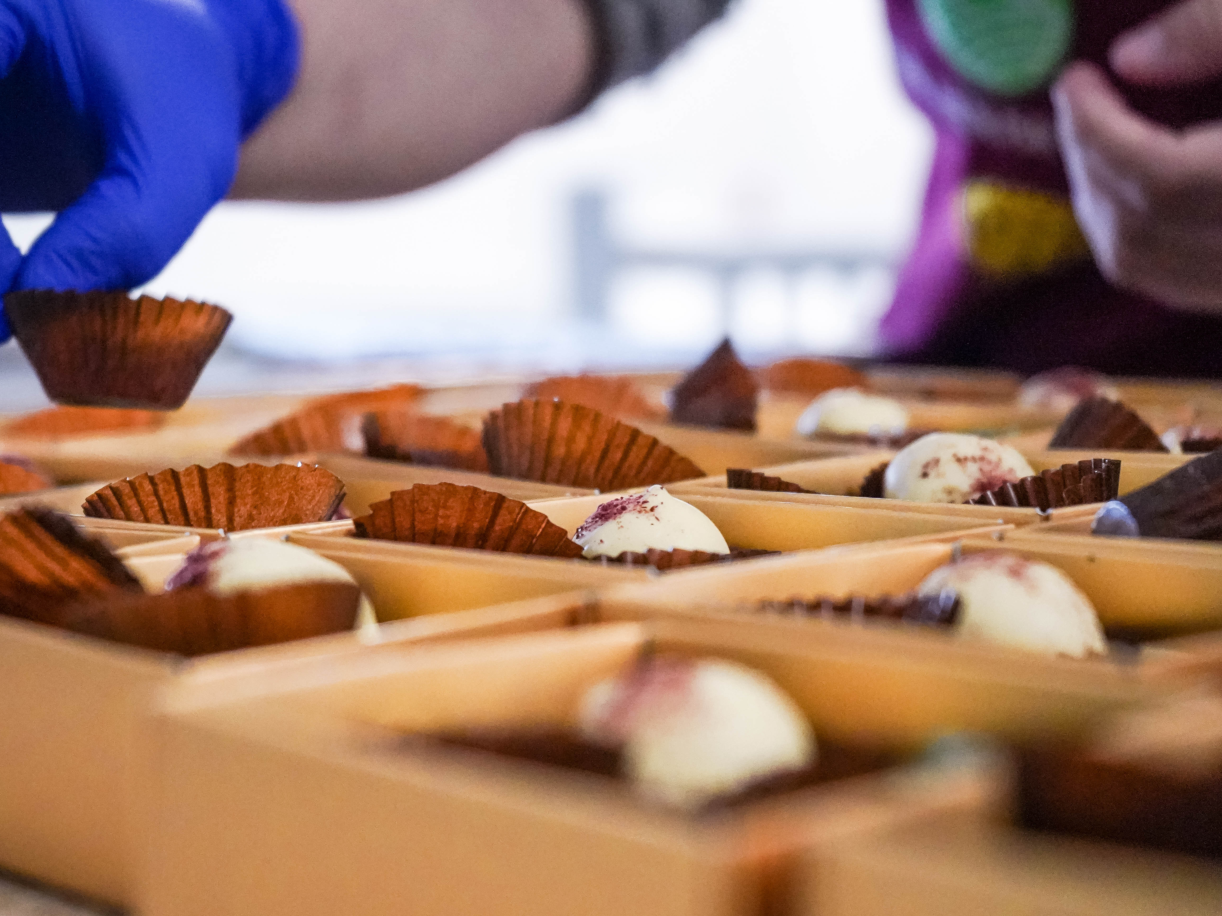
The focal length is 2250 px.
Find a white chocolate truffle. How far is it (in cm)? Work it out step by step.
Location: (698, 728)
Opposite edges: (581, 716), (815, 741)
Span in the image = √((815 - 581)² + (741 - 716)²) = 235 px
Actual span ≈ 2.7 cm
Depth = focal length · actual span / span in the image = 2250 · 2.7 / 235 = 25.9 cm
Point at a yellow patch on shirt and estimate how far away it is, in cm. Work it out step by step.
Location: (1017, 229)
Opposite edges: (957, 213), (1090, 250)
Span in the image = √((1090 - 957)² + (250 - 213)²) = 138 px
Actual span ≈ 4.9 cm
Depth = focal length · actual span / span in the image = 2250 · 4.9 / 138 = 79.9 cm
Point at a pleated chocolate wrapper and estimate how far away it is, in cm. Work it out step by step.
Location: (219, 616)
Opposite edges: (61, 625), (355, 610)
Span in the image = √((355 - 61)² + (625 - 610)²) = 294 px
Actual span ≈ 3.9 cm
Depth = focal length · actual span / span in the image = 2250 · 3.9 / 294 = 29.8 cm
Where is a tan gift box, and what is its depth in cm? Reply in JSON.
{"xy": [75, 703], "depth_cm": 28.3}
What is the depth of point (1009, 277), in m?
0.817
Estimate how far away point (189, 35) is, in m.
0.534
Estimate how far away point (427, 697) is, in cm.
26.6
